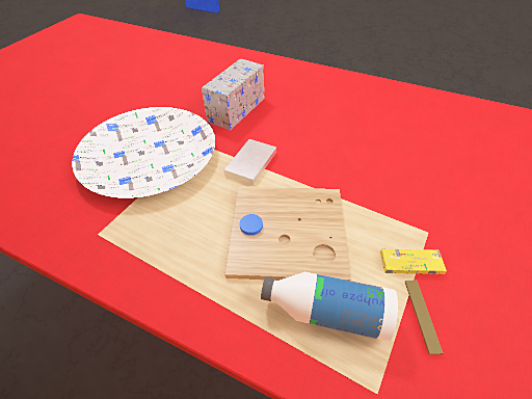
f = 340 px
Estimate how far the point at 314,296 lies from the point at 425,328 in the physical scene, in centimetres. 16.0
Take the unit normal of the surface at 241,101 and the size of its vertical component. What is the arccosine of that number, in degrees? 90
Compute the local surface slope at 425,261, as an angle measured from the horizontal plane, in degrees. 0
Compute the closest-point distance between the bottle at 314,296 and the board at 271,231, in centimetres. 1.2
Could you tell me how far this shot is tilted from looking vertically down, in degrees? 42
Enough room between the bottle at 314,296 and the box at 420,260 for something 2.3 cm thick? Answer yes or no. yes
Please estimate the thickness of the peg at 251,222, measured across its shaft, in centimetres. 3.7
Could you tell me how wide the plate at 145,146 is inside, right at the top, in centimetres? 26.5
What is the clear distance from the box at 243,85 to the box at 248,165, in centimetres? 6.6
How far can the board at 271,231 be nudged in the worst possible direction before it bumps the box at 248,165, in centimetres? 1.2
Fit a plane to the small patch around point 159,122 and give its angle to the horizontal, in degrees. 22
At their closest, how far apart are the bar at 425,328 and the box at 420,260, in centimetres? 1.2
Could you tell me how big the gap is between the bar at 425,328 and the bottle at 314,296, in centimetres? 4.0
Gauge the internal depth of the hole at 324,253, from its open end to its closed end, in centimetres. 0.7
